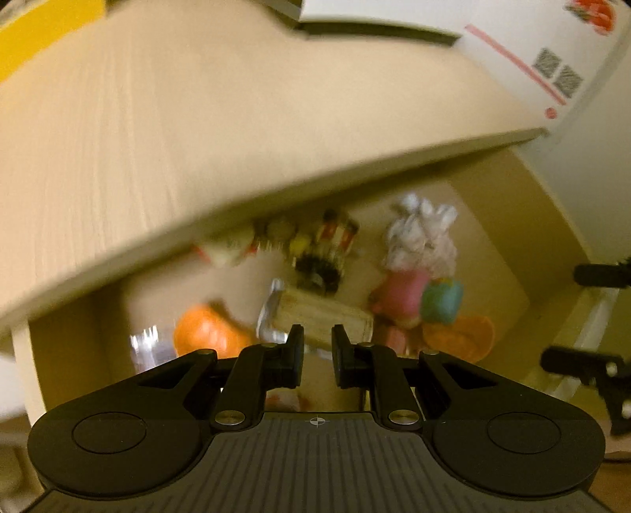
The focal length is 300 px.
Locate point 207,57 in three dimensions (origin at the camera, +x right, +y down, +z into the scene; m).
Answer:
(-0.077, -0.136, 0.165)

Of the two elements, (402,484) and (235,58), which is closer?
(402,484)

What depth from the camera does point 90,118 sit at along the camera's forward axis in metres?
0.126

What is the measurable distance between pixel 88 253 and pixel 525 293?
0.372 meters

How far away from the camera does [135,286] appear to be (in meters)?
0.207

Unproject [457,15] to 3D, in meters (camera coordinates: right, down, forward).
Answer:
(0.140, -0.232, 0.195)

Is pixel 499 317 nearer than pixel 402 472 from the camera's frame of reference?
No

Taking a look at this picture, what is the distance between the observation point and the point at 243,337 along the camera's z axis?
19.5cm

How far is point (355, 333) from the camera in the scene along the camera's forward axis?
0.207 metres

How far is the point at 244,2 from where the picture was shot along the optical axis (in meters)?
0.238

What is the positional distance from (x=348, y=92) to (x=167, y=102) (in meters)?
0.109

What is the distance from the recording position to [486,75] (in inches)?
9.63

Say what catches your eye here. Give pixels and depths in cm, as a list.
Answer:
- block (327, 317): 20.8 cm

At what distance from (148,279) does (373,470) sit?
0.225 meters

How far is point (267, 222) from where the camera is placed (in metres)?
0.253

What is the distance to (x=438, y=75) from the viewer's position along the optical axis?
20.6 centimetres

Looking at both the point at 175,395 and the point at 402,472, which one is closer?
the point at 402,472

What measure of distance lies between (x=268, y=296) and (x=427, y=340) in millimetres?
128
